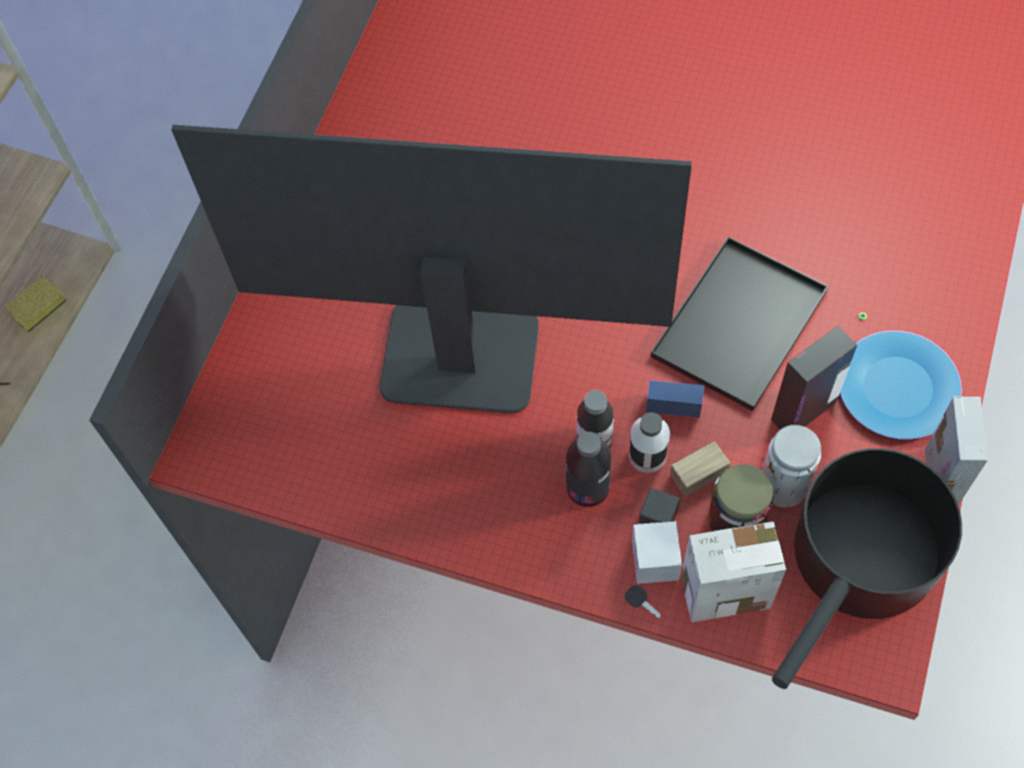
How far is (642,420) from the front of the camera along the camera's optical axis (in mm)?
1886

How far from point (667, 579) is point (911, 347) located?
50.3 centimetres

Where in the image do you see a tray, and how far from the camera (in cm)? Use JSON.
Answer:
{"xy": [739, 323], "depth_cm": 206.7}

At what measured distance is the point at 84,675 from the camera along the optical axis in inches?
110.58

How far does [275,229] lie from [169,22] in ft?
6.526

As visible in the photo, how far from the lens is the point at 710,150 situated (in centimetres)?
221.2

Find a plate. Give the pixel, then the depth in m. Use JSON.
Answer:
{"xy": [900, 384], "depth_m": 2.011}

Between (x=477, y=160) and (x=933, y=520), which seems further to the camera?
(x=933, y=520)

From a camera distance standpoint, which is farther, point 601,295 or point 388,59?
point 388,59

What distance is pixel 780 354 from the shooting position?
2.042 m

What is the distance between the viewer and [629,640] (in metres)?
2.797

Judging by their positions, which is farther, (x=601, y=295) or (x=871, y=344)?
(x=871, y=344)

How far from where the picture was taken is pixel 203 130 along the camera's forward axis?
1625 mm

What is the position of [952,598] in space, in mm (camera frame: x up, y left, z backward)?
(-428, -879, -2810)

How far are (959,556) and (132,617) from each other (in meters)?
1.680

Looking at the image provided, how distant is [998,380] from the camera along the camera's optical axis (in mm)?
3022

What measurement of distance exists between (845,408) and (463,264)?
60.1cm

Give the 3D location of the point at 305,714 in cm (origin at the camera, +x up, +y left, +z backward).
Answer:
(-64.7, 40.4, -275.6)

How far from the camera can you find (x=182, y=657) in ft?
9.243
